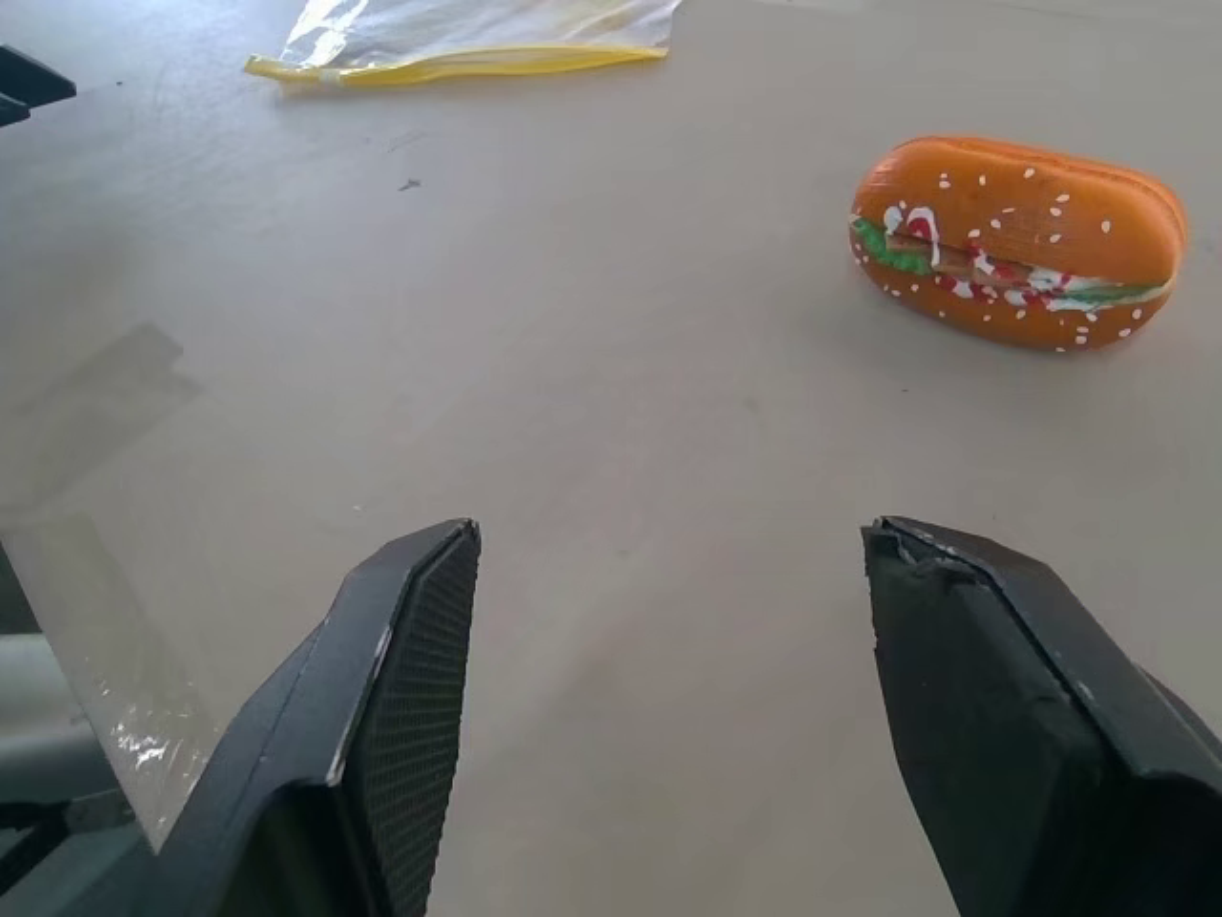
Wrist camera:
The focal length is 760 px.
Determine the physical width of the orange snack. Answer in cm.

About 4.5 cm.

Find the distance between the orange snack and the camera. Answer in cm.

About 17.5 cm.

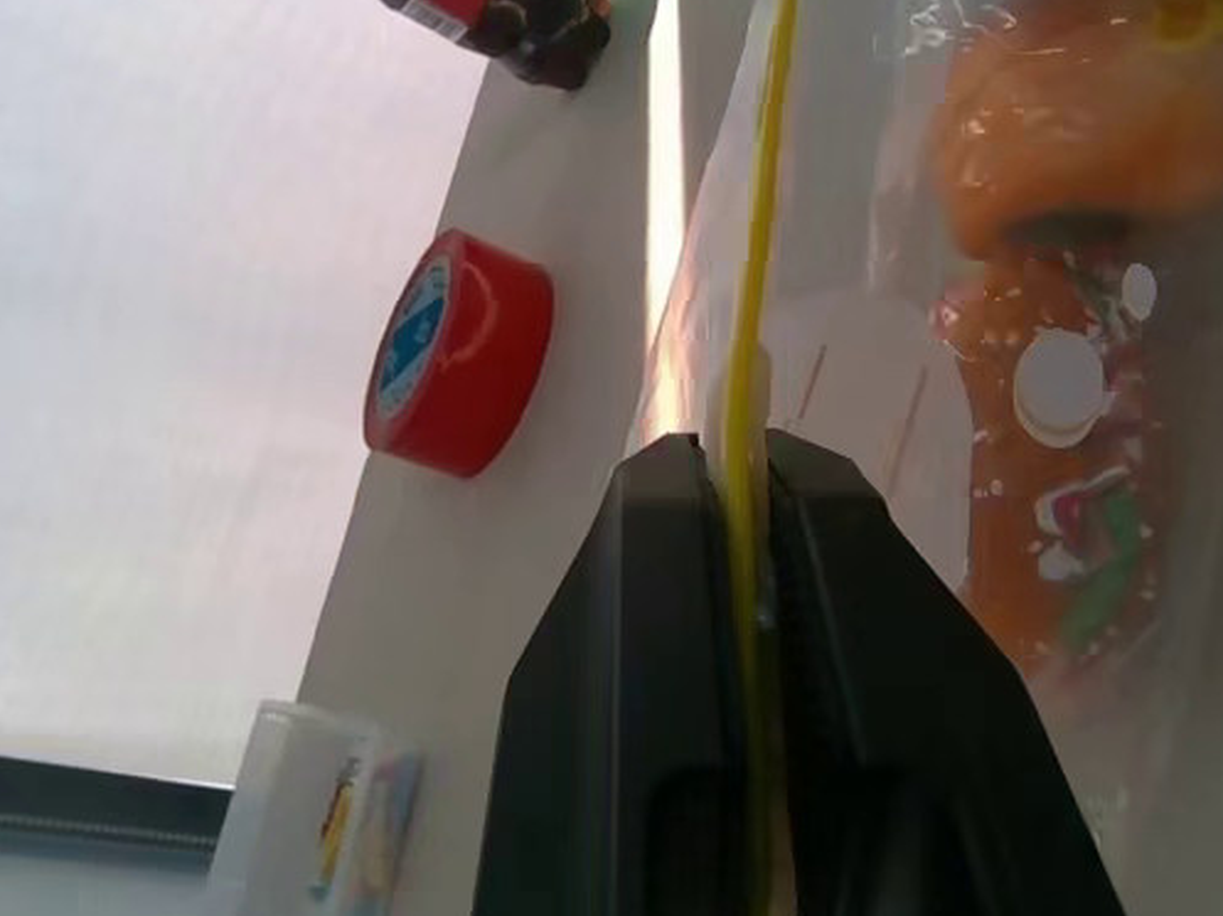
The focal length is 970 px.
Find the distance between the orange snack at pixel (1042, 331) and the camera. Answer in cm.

About 16.3 cm.

